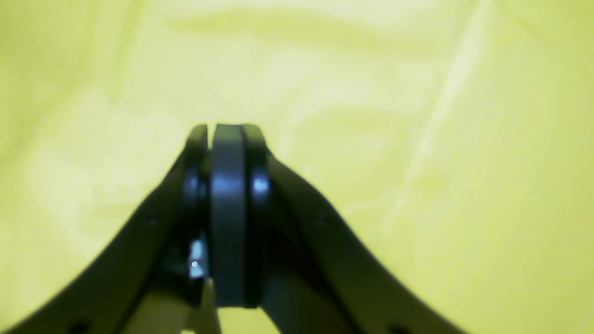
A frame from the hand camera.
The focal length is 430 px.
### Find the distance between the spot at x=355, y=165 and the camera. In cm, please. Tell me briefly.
Depth: 24.5 cm.

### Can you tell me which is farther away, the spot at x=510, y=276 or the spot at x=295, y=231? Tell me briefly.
The more distant is the spot at x=510, y=276.

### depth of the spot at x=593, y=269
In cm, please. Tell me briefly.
Close to 33.4 cm.

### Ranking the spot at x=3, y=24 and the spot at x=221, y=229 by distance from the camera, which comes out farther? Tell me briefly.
It's the spot at x=3, y=24.

